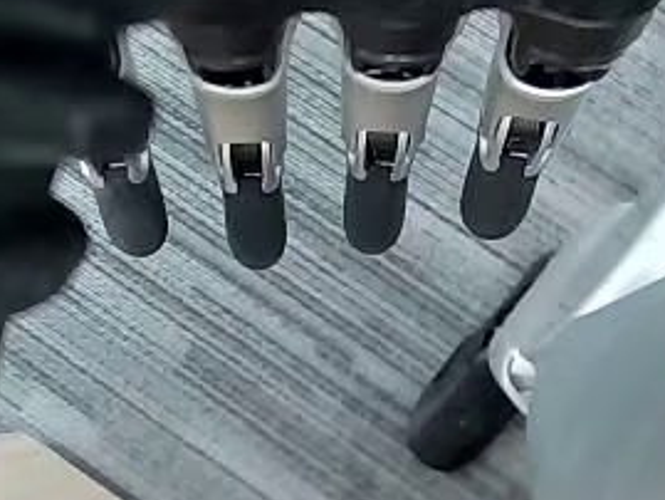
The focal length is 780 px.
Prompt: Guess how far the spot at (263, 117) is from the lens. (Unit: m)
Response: approx. 0.167 meters

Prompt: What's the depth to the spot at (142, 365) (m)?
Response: approx. 0.661 meters

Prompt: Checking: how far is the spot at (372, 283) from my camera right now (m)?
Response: approx. 0.646 meters

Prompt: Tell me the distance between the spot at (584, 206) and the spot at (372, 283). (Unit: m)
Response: approx. 0.164 meters

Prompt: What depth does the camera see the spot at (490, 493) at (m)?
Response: approx. 0.623 meters

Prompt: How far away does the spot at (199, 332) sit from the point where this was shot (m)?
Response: approx. 0.657 meters

